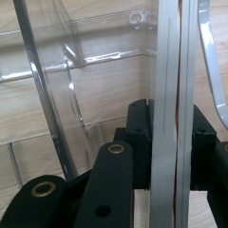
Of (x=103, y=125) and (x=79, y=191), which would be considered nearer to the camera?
(x=79, y=191)

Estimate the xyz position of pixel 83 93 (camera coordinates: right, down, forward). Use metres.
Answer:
(-0.029, -0.020, 0.204)

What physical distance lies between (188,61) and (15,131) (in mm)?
185

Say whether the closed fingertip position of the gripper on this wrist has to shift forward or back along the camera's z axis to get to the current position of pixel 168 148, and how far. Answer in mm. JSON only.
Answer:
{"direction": "back", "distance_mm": 39}

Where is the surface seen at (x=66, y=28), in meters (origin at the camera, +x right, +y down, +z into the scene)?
(-0.043, -0.079, 0.199)

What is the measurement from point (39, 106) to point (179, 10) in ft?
0.548

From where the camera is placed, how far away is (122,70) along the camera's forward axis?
201mm

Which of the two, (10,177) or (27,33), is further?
(10,177)

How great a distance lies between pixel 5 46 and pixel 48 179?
176mm

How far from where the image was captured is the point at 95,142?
20.6 centimetres

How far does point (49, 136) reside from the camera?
0.206m

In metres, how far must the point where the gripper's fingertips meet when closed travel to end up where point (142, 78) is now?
0.097

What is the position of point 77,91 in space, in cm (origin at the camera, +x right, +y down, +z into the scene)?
(-3.4, -2.1, 20.3)

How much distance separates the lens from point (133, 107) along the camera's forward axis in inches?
4.32

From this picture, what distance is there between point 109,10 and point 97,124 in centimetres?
11.0

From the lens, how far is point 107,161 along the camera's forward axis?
0.230 feet

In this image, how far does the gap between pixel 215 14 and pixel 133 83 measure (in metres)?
0.109

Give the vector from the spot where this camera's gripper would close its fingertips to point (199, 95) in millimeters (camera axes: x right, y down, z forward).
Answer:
(63, -21, 93)

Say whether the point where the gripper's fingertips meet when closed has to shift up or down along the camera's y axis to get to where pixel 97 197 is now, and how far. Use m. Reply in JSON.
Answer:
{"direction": "down", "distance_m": 0.020}

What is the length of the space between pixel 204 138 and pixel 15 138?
18.3 centimetres

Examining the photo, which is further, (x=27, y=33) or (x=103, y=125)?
(x=103, y=125)

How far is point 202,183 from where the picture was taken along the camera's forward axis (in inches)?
3.08

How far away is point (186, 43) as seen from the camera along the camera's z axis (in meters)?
0.068

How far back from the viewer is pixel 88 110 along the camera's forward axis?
205 millimetres

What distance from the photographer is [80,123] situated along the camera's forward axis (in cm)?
20.4
